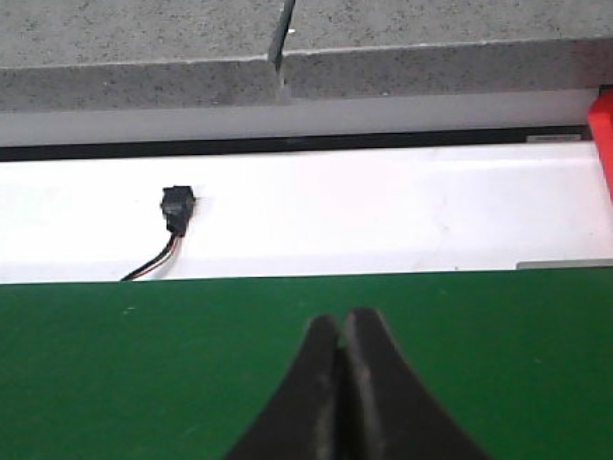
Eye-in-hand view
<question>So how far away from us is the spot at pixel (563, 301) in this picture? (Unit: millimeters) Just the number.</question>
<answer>326</answer>
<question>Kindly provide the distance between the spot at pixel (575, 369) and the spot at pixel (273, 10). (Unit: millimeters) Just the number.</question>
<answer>326</answer>
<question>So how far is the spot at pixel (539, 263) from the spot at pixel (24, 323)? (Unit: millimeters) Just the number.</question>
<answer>265</answer>
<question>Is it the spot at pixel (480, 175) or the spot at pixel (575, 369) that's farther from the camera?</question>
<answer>spot at pixel (480, 175)</answer>
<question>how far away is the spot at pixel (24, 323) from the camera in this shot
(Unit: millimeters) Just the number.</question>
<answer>370</answer>
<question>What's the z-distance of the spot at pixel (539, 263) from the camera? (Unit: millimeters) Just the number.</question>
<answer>342</answer>
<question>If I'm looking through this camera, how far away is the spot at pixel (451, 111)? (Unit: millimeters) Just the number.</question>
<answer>497</answer>
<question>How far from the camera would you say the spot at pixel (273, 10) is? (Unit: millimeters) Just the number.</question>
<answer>496</answer>
